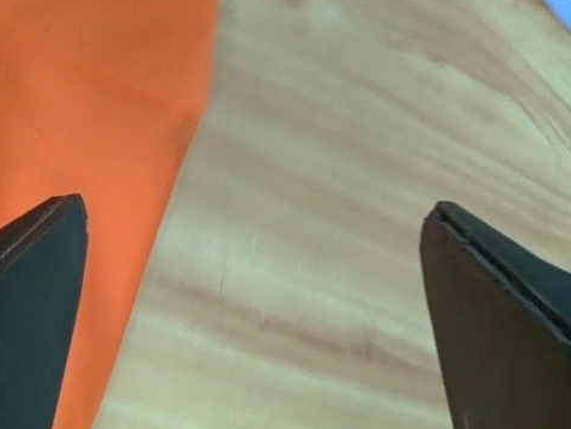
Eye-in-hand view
Judging by depth only, is pixel (172,68) nearer to the viewer than pixel (389,47)? Yes or no?
yes

Give me the direct distance from pixel (415,175) to pixel (390,36). Roughly is fine.
6 centimetres

Is pixel (415,175) nearer to the camera than pixel (19,294), or the other way round?
pixel (19,294)

